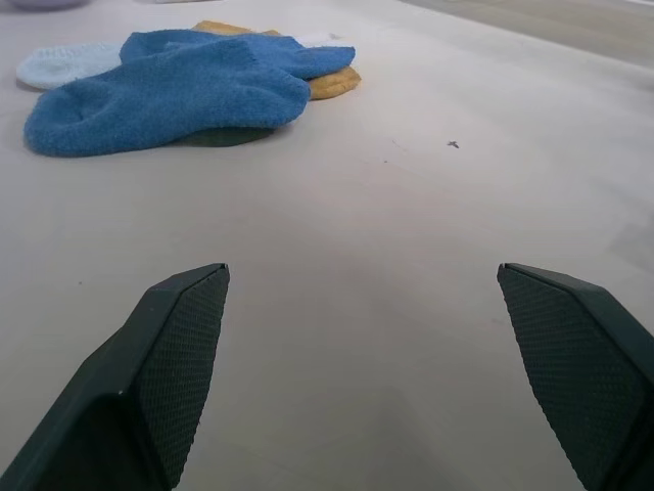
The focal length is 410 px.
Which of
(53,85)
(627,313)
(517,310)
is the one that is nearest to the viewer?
(627,313)

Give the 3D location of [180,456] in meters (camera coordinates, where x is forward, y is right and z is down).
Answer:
(0.070, -0.026, 0.037)

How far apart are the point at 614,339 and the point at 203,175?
0.588 ft

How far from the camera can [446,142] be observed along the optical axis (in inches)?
9.26

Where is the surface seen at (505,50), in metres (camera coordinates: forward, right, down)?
(0.364, 0.163, -0.180)

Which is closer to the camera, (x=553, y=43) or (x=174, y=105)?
(x=174, y=105)

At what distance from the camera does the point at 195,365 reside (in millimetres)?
78

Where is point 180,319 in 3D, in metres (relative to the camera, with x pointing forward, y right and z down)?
(0.071, -0.026, 0.013)

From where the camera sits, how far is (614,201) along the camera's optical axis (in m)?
0.197

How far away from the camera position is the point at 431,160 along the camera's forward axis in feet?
0.725

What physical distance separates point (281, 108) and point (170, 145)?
67mm

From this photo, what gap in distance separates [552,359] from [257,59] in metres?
0.261

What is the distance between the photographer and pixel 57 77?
0.265 meters

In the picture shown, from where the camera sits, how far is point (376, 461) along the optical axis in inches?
4.02

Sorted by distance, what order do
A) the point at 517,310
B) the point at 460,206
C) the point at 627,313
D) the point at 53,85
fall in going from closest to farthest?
the point at 627,313, the point at 517,310, the point at 460,206, the point at 53,85

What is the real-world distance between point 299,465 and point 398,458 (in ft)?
0.082

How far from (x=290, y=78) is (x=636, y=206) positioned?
0.201 metres

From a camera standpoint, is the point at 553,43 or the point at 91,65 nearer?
the point at 91,65

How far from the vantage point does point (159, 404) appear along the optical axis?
6.3cm

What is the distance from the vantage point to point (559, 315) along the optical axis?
0.250ft

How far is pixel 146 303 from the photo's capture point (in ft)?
0.236

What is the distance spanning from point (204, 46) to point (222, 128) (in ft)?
0.224

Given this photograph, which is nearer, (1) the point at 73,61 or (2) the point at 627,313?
(2) the point at 627,313
